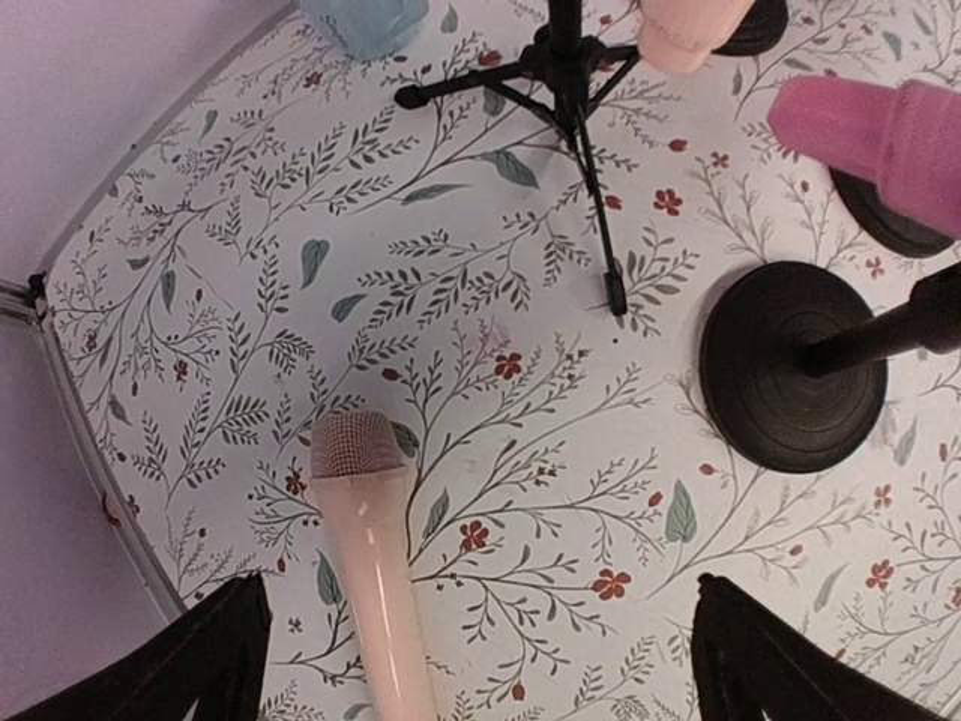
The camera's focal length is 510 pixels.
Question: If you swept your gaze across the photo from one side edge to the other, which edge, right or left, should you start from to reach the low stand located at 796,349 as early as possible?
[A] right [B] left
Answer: A

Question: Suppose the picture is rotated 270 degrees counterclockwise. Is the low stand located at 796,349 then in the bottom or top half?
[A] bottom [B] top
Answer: A

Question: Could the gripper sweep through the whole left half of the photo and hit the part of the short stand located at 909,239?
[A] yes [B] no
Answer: B

